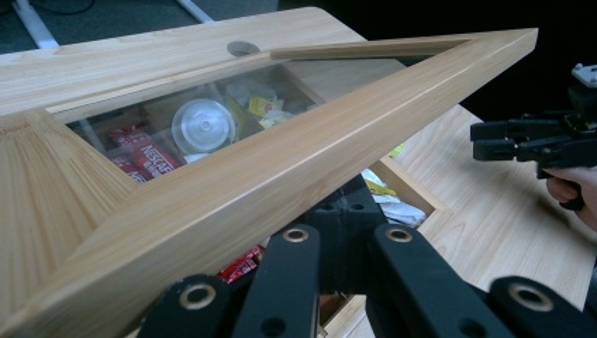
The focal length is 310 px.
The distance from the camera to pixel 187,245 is 0.062 metres.
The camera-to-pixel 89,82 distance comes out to 0.344 metres.
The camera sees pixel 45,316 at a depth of 0.049 metres.
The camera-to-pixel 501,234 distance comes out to 0.347 metres.
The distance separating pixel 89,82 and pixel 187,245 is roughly 0.372 metres.
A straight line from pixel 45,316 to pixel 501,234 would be 0.408 metres long.
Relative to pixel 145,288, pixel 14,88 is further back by 0.256 metres.
